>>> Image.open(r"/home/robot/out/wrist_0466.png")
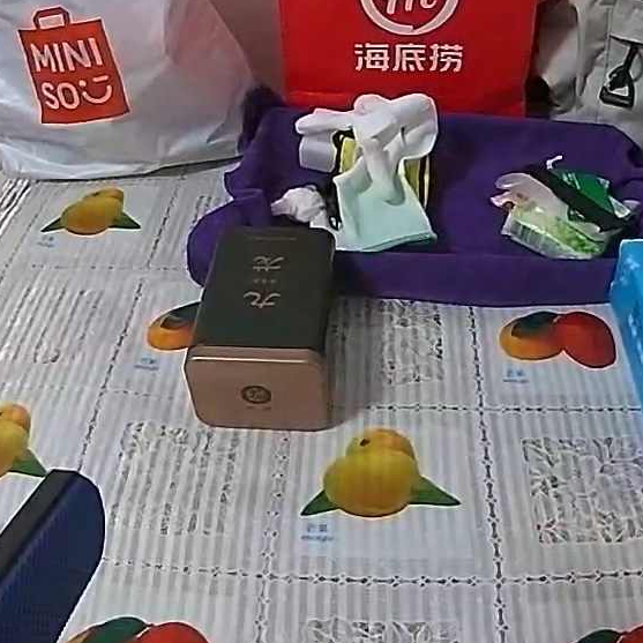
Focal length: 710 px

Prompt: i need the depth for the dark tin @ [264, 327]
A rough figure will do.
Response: 404 millimetres

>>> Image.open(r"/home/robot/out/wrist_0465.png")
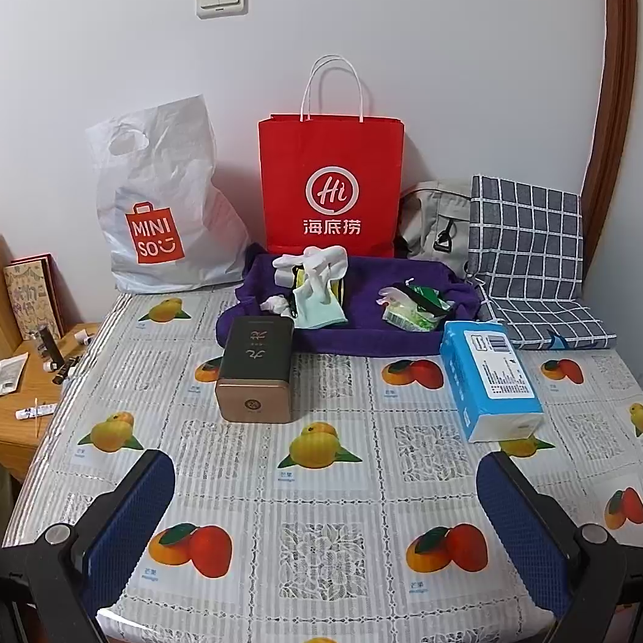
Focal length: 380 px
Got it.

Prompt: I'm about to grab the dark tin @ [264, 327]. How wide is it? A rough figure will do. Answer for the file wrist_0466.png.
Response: 78 millimetres

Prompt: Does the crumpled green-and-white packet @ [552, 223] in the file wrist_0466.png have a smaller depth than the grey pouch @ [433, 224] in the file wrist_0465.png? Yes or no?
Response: yes

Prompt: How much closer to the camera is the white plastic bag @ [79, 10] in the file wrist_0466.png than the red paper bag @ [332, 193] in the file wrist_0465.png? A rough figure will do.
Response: 97 millimetres

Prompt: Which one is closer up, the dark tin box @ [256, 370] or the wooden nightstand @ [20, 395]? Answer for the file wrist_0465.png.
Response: the dark tin box

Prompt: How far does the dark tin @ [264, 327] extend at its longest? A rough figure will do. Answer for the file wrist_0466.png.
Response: 134 millimetres

